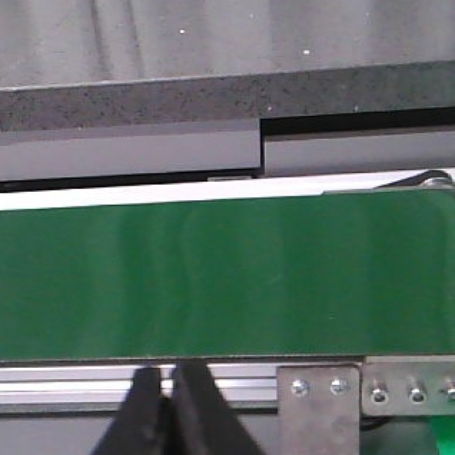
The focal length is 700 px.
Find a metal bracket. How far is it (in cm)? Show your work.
Pixel: (319, 421)
Edges: (281, 427), (359, 427)
Span in pixels = 359 - 281 = 78 px
Physical span ≈ 3.3 cm
Distance from the camera = focal length × physical span / span in pixels = 700 × 3.3 / 78 = 29.6 cm
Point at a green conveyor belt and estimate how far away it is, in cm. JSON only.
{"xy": [112, 285], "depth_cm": 35.4}
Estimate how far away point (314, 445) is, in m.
0.307
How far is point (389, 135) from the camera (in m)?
0.591
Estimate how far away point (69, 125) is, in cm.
59.2
